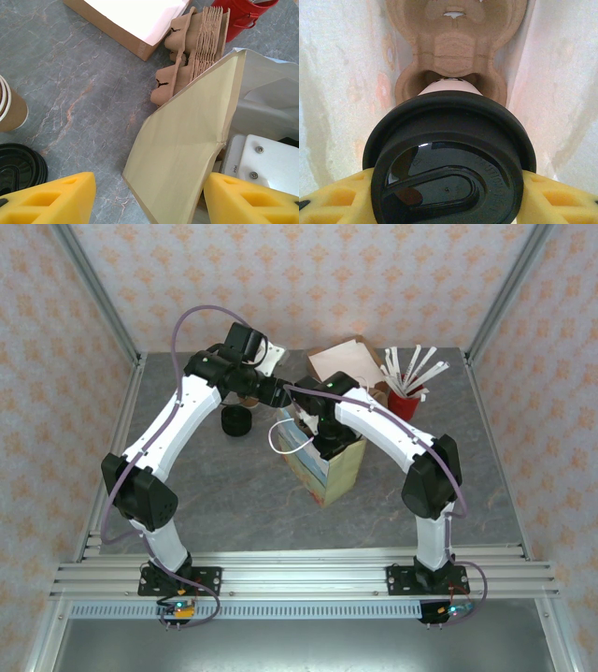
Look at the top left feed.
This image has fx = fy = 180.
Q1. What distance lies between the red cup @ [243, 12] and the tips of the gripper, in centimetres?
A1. ~36.4 cm

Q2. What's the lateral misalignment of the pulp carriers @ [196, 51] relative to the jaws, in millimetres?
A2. right: 77 mm

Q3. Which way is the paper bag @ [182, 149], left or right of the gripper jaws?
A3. right

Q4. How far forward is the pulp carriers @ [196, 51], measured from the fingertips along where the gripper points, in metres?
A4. ~0.251 m

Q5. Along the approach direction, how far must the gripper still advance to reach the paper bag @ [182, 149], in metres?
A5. ~0.031 m

